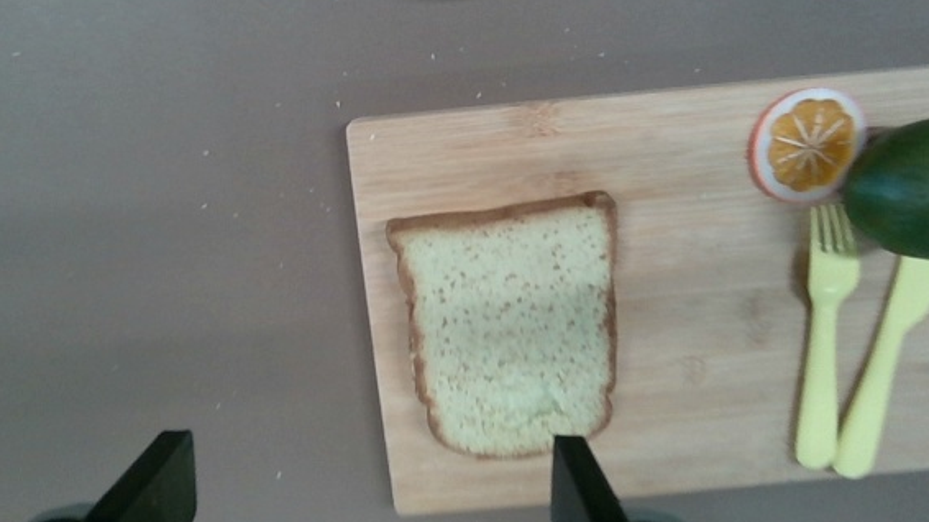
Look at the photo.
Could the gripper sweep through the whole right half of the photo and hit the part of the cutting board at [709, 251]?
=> yes
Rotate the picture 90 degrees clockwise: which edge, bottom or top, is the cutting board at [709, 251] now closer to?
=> bottom
